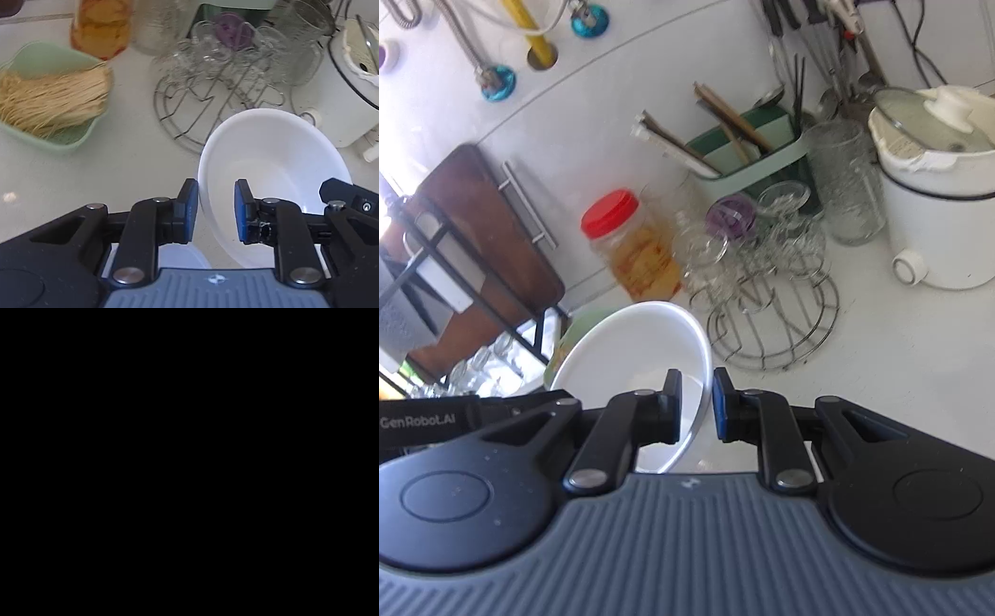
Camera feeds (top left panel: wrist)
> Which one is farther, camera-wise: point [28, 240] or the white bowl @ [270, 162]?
The white bowl @ [270, 162], I'd say.
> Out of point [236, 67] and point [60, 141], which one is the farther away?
Point [236, 67] is the farther one.
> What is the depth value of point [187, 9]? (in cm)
It's about 38.4 cm away.
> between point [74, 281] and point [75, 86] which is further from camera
Point [75, 86] is the farther one.
